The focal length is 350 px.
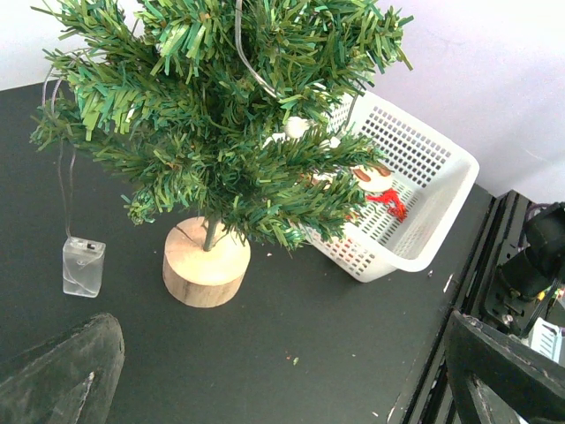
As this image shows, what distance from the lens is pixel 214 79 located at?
0.610 ft

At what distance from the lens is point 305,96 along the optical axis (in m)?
0.165

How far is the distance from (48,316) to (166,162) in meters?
0.256

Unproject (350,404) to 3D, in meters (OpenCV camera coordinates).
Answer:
(0.071, 0.200, 0.365)

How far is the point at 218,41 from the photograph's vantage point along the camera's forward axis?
170mm

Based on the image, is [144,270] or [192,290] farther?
[144,270]

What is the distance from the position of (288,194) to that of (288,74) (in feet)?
0.287

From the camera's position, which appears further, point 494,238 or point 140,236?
point 494,238

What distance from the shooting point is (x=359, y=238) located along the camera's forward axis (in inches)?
15.13

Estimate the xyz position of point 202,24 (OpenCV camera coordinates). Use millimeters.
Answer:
(-38, -90, 163)

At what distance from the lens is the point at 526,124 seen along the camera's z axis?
0.703 m

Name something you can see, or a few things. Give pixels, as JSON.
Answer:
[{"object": "small clear battery box", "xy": [83, 266]}]

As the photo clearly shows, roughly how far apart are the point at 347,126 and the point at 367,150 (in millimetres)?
466

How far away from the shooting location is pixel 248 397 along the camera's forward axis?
1.118 feet

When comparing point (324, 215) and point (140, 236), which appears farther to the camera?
point (140, 236)

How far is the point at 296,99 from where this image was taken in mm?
167

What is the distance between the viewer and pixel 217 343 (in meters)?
0.367

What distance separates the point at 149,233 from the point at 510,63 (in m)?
0.732
